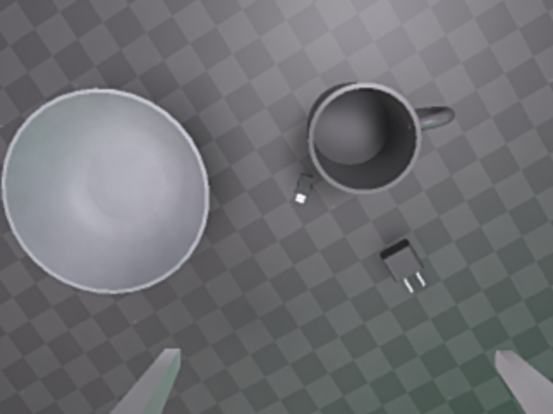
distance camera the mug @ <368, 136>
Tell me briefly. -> Looks like 41.1 centimeters.
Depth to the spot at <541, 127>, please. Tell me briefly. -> Looks like 40.3 centimeters.
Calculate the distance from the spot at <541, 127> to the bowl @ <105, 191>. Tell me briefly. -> Just about 40.2 centimeters.
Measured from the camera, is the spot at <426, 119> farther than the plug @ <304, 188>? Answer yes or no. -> No.
